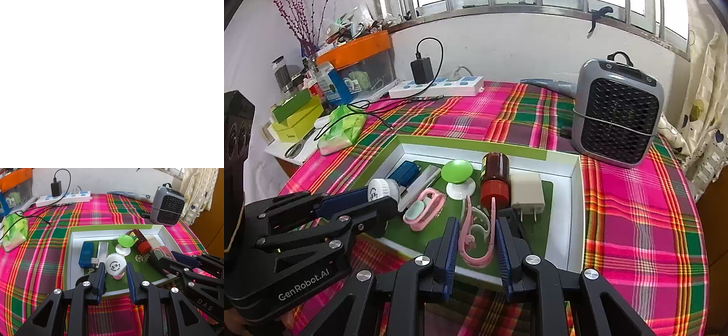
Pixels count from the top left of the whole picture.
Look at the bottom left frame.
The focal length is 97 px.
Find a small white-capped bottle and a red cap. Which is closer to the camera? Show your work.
Small white-capped bottle: at (115, 264), depth: about 11.3 cm
Red cap: at (144, 247), depth: about 19.2 cm
Compare the depths: 11.3 < 19.2
Closer to the camera: small white-capped bottle
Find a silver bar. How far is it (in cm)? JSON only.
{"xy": [102, 250], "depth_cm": 19.2}
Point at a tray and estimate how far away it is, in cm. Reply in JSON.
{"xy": [70, 243], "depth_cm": 18.7}
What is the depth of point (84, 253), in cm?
17.3
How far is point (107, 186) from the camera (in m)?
0.54
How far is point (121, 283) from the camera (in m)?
0.16
